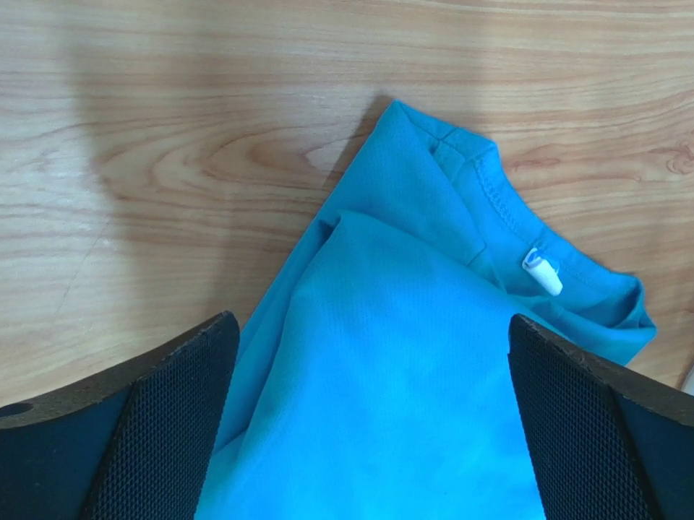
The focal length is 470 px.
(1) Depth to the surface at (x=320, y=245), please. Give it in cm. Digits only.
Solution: 19.3
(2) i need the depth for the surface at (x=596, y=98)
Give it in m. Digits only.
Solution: 0.220
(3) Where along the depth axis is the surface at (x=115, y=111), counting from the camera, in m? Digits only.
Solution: 0.159
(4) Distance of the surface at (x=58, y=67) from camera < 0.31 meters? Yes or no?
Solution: yes
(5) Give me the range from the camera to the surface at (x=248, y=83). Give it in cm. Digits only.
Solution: 16.9
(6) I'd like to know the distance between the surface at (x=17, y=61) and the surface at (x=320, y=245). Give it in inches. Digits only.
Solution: 4.5
